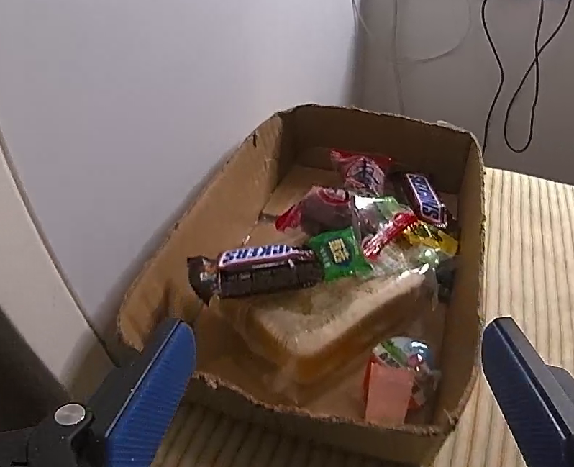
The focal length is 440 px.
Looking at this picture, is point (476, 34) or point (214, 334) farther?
point (476, 34)

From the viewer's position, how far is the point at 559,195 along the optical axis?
35.7 centimetres

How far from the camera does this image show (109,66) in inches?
8.03

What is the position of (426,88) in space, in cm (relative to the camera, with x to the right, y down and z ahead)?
(22.9, -23.9, 67.9)

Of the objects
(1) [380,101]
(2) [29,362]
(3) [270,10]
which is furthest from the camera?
(1) [380,101]

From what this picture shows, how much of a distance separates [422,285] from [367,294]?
0.123 feet

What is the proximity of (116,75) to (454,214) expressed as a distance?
0.268 metres

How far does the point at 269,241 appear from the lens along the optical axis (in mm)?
332

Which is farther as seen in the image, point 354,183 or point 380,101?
point 380,101

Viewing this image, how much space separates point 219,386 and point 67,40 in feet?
0.549

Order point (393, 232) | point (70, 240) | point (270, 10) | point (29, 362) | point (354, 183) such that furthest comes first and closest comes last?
point (270, 10) > point (354, 183) > point (393, 232) > point (70, 240) > point (29, 362)

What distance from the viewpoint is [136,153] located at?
245 millimetres

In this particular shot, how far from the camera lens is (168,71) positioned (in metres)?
0.252

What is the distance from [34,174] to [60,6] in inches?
2.97

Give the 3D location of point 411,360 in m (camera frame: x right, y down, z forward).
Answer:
(0.065, 0.068, 0.223)

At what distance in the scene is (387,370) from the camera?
0.209 meters

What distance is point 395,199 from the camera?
329 mm

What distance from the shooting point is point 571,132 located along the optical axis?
23.84 inches

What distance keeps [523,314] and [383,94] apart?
0.534 m

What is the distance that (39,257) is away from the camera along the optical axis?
183 mm

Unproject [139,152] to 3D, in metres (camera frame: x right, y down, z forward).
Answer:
(-0.088, -0.046, 0.248)

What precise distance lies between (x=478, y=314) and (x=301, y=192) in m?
0.203

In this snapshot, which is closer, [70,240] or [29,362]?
[29,362]
